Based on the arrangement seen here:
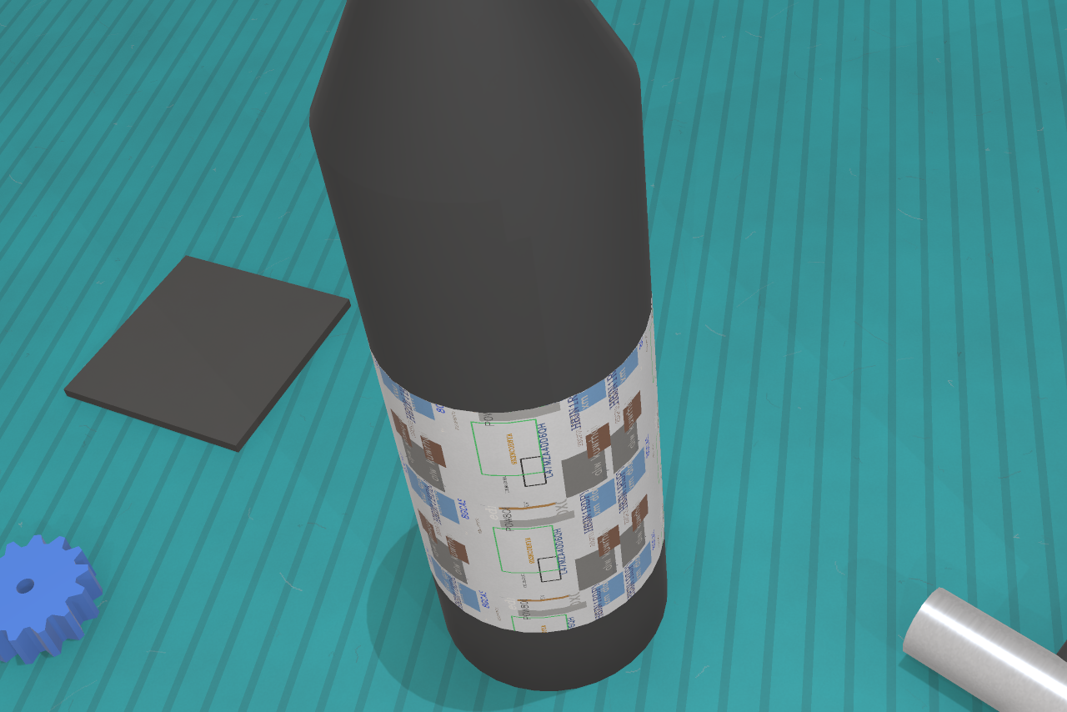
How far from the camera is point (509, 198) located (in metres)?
0.321

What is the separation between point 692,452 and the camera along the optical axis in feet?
1.829

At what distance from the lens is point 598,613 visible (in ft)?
1.499

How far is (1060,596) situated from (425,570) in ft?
0.793

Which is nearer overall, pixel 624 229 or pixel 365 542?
pixel 624 229

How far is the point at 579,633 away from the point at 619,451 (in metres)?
0.087

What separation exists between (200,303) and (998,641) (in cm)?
39.5

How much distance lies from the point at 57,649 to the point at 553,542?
0.728 ft

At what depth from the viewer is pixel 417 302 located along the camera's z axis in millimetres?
350

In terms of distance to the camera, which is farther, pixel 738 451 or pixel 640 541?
pixel 738 451

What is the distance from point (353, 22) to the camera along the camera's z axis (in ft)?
1.055

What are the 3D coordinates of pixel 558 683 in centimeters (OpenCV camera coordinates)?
(0.9, 11.9, 48.2)

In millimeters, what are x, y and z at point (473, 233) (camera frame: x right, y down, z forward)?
(-15, -30, 327)

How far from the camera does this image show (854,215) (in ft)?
2.131

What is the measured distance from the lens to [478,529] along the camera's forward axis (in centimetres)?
42.0

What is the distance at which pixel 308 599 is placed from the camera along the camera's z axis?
526 millimetres

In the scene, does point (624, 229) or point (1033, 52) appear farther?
point (1033, 52)
